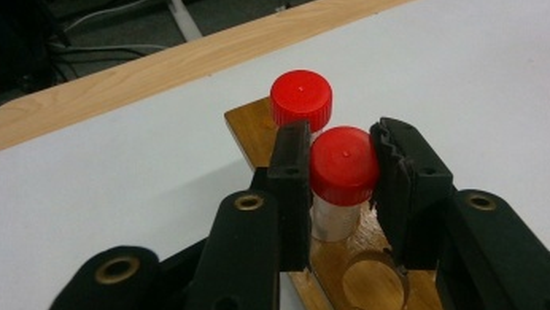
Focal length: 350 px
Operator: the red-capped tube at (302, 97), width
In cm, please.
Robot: 1.7cm.
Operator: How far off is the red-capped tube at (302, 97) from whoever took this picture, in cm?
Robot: 10.0cm.
